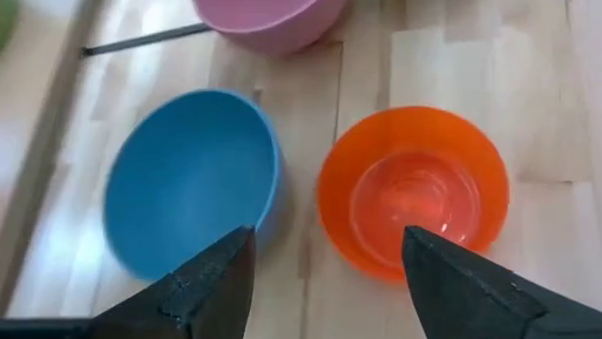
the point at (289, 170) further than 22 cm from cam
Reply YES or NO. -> YES
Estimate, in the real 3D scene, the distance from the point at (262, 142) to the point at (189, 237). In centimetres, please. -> ~10.4 cm
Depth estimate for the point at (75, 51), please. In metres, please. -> ~0.260 m
